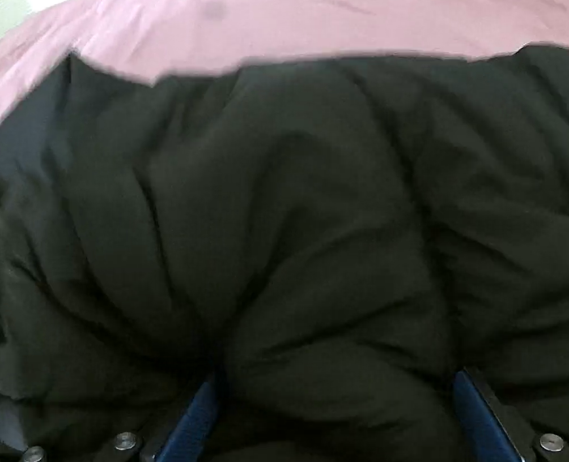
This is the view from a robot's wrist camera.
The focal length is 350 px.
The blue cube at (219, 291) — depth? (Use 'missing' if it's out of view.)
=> missing
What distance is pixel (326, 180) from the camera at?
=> 10.9 centimeters
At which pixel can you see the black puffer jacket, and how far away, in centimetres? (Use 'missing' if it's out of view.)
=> (331, 204), 10.7 centimeters
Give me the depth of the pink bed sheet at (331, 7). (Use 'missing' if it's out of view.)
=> 42.3 centimeters
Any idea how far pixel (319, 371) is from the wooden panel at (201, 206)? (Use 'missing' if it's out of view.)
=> missing
